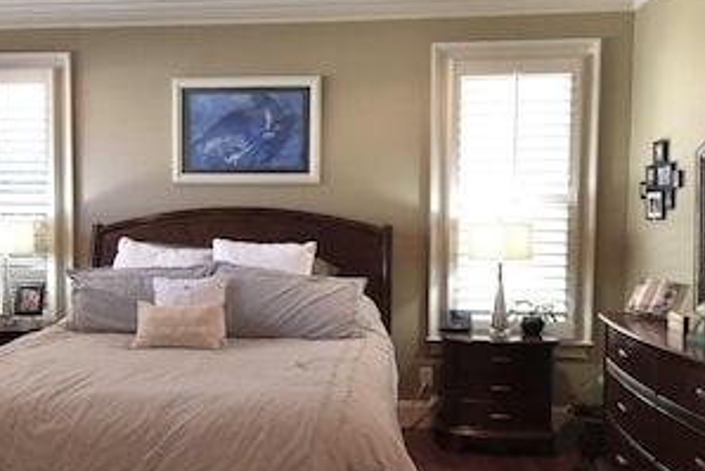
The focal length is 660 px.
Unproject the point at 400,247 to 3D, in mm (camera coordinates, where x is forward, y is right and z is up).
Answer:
(4319, 287, -78)

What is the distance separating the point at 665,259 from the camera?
3.79 m

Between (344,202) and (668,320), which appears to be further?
(344,202)

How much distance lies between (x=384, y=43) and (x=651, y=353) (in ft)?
8.01

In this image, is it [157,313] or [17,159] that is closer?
[157,313]

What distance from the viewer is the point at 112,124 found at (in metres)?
4.30

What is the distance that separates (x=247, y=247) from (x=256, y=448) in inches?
79.3

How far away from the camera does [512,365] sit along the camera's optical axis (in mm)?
3913

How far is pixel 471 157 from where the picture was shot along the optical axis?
14.0ft

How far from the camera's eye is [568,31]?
14.0 ft

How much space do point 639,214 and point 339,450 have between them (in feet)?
9.38

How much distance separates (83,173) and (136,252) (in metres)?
0.84

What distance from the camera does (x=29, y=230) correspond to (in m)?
3.98

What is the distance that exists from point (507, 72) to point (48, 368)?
3177mm

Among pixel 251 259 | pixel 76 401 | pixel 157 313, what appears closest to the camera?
pixel 76 401

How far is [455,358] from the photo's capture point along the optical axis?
393 centimetres

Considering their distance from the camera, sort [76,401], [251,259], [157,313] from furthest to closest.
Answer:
[251,259] → [157,313] → [76,401]

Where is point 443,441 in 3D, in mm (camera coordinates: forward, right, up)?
(3999, 517, -1224)

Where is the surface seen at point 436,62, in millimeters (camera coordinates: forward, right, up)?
(4255, 500, 1081)

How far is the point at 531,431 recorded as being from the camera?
3926 millimetres

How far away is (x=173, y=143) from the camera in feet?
14.1

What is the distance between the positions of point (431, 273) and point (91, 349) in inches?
86.6
